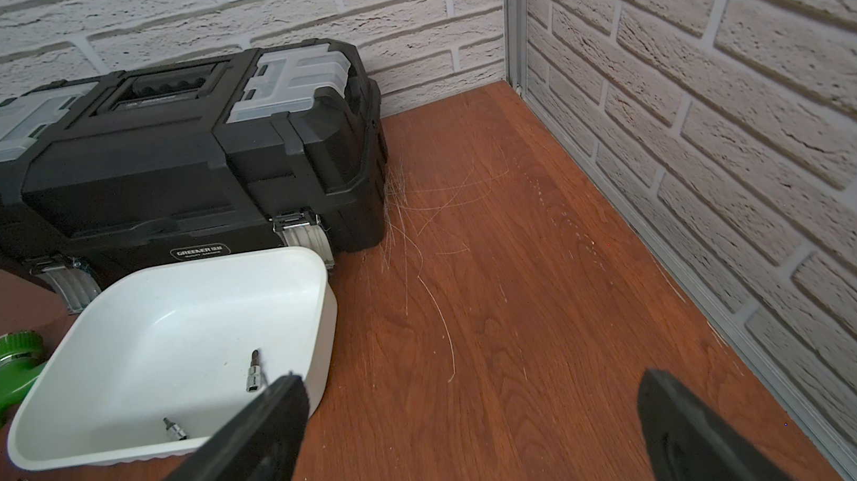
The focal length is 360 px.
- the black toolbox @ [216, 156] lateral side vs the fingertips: left
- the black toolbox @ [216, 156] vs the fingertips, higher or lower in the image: higher
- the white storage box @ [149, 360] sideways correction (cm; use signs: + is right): -34.0
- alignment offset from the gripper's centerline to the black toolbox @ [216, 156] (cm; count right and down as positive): -23.4, 2.5
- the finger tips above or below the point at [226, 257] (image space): below
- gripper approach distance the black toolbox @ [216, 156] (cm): 23.3
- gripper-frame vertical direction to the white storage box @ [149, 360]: down
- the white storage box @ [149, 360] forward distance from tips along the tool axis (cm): 19.1
